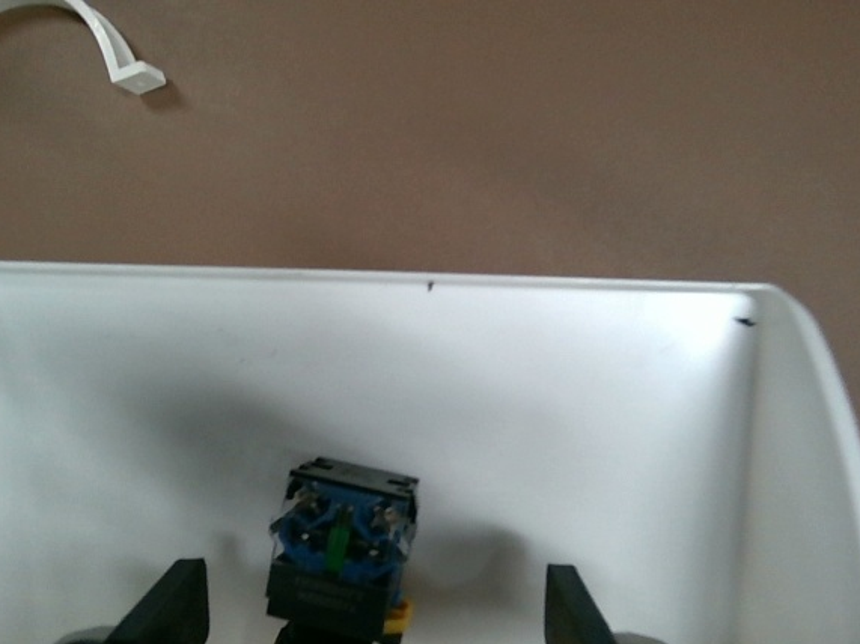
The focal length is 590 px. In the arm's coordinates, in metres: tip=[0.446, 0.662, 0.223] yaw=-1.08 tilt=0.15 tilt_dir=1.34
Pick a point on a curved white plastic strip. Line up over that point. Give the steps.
Curved white plastic strip: pixel (130, 71)
Going straight down, the gripper lands at: (381, 575)
Error right in the picture ≈ -0.199 m
Error up in the picture ≈ 0.251 m
Picture right, in the arm's axes = (cos(yaw), sin(yaw)) = (cos(-1.08), sin(-1.08)) = (0.471, -0.882)
Picture up, in the arm's axes = (-sin(yaw), cos(yaw)) = (0.882, 0.471)
Move = error right × picture right + error up × picture up = -0.199 × (0.471, -0.882) + 0.251 × (0.882, 0.471) = (0.128, 0.294) m
Target = tip + move = (0.446, 0.662) + (0.128, 0.294) = (0.574, 0.956) m
Length of the move = √(0.128² + 0.294²) = 0.321 m
Lined up to begin with (within 0.02 m)? 0.321 ≥ 0.02, so no
